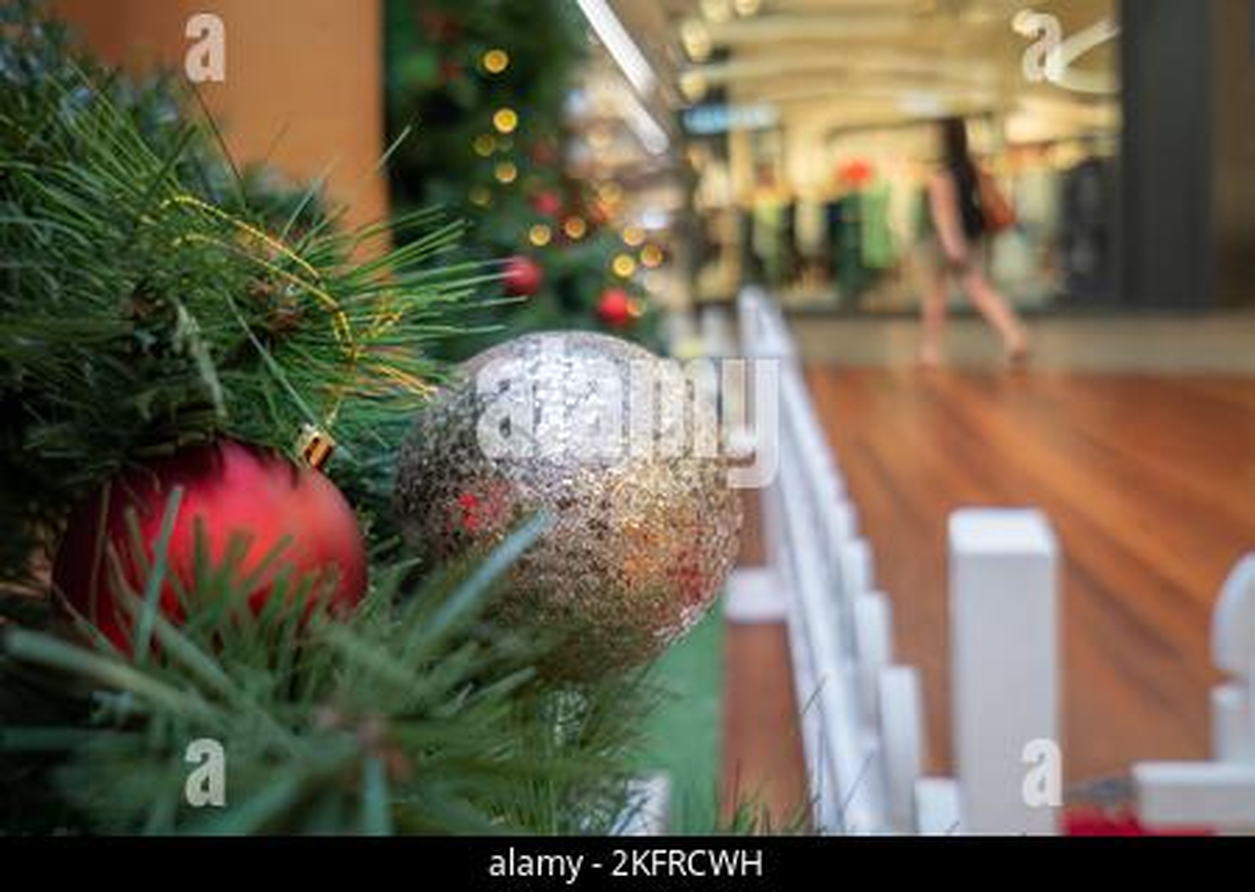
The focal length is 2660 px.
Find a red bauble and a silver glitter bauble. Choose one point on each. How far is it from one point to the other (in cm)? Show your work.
Red bauble: pixel (224, 519), depth ≈ 68.8 cm
Silver glitter bauble: pixel (587, 486), depth ≈ 77.6 cm
Gap in the image plane ≈ 9.3 cm
Depth gap = 77.6 − 68.8 = 8.8 cm
Straight-line distance = √(gap in the image plane² + depth gap²) = √(9.3² + 8.8²) = 12.8 cm
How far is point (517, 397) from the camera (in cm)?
78.4
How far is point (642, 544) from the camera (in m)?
0.783
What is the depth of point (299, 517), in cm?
69.8
